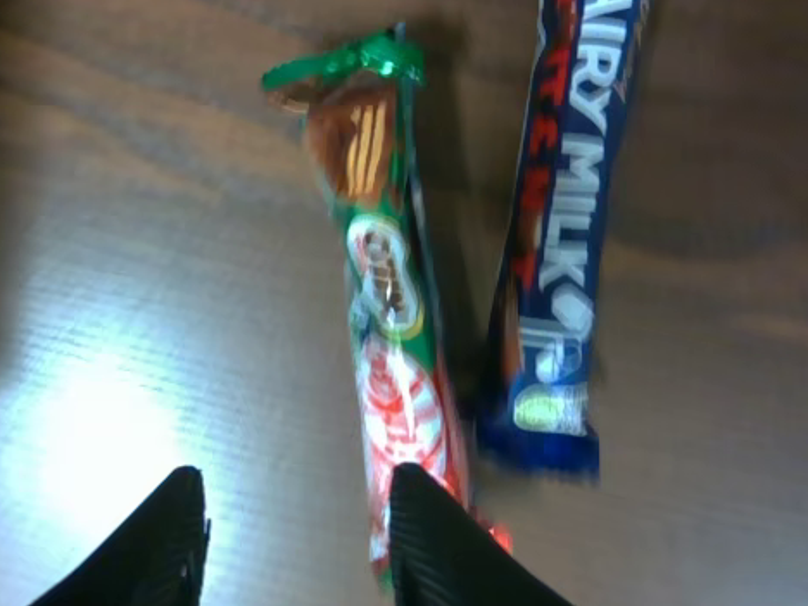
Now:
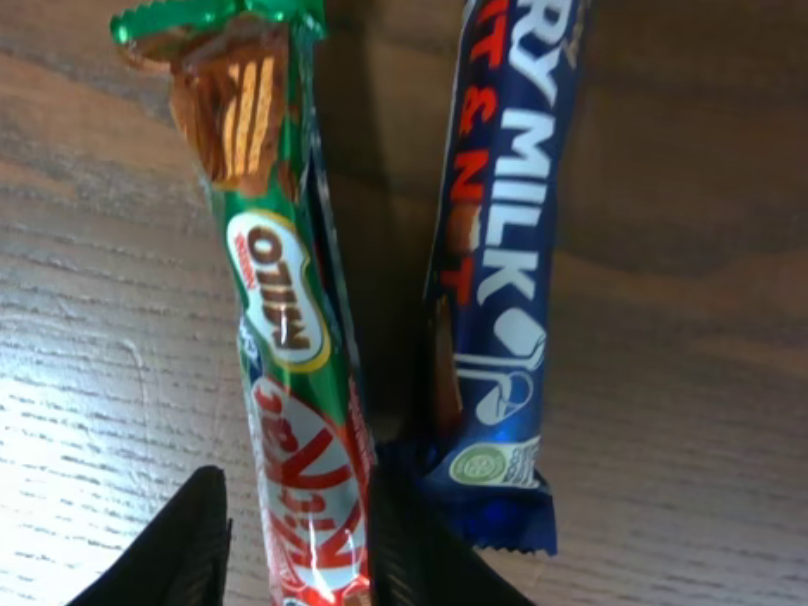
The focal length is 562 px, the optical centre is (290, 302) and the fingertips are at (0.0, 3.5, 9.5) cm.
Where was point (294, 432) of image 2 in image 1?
[394, 383]
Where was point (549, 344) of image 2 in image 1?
[598, 321]
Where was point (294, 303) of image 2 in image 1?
[398, 289]
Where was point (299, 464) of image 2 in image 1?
[398, 407]
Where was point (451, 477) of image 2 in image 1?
[515, 423]
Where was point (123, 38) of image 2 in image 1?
[269, 89]
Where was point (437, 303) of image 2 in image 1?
[507, 286]
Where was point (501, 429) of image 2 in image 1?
[555, 386]
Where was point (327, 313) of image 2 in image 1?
[421, 296]
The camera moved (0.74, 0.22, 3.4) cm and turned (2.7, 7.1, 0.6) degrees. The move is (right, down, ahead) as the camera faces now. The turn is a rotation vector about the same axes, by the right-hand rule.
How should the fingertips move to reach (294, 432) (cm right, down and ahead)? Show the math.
In image 1: (394, 383)
Lens distortion: small
With the camera's turn undone = (394, 383) rotated by (-2.7, -7.1, -0.6) degrees = (325, 408)
Disparity in x = 325 - 294 = 31 px
Pixels from centre = 325 - 290 = 35 px
Depth = (focal length * move right - pixels from centre * move ahead) / disparity = (562 * 0.74 - 35 * 3.4) / 31 = (415.88 - 119) / 31 = 296.88 / 31 = 9.6 cm
Right of the camera = (x - centre x) * depth / focal length = (294 - 290) * 9.6 / 562 = 0.1 cm
Down from the camera = (y - centre y) * depth / focal length = (432 - 302) * 9.6 / 562 = 2.2 cm
Offset = (right, down, depth) - fingertips = (0.1, 2.2, 9.6) - (0.0, 3.5, 9.5) = (0.1, -1.3, 0.1) cm
Is that point where the fingertips would close? maybe
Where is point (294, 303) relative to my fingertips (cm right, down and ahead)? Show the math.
In image 1: (398, 289)
Lens distortion: small
With the camera's turn undone = (398, 289) rotated by (-2.7, -7.1, -0.6) degrees = (327, 315)
Disparity in x = 327 - 294 = 33 px
Pixels from centre = 327 - 290 = 37 px
Depth = (focal length * move right - pixels from centre * move ahead) / disparity = (562 * 0.74 - 37 * 3.4) / 33 = (415.88 - 125.8) / 33 = 290.08 / 33 = 8.8 cm
Right of the camera = (x - centre x) * depth / focal length = (294 - 290) * 8.8 / 562 = 0.1 cm
Down from the camera = (y - centre y) * depth / focal length = (303 - 302) * 8.8 / 562 = 0.0 cm
Offset = (right, down, depth) - fingertips = (0.1, 0.0, 8.8) - (0.0, 3.5, 9.5) = (0.1, -3.5, -0.7) cm
Is that point where the fingertips would close? no
